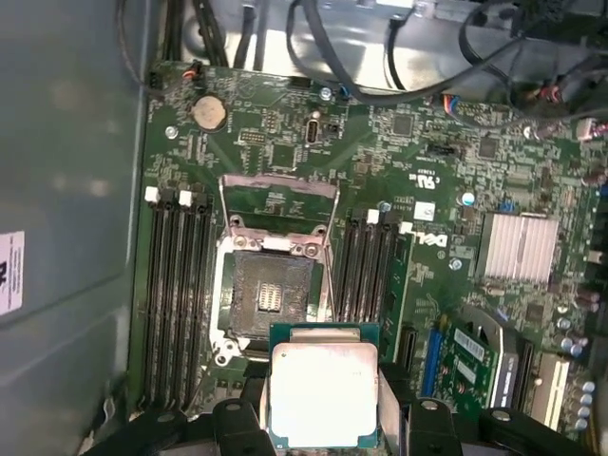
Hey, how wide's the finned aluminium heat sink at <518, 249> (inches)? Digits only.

1.8

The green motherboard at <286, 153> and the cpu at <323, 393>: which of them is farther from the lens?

green motherboard

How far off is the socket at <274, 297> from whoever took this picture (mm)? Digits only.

249

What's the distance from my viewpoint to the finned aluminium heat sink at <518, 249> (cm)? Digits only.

24.4

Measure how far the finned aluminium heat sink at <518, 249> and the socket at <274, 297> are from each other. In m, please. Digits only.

0.163

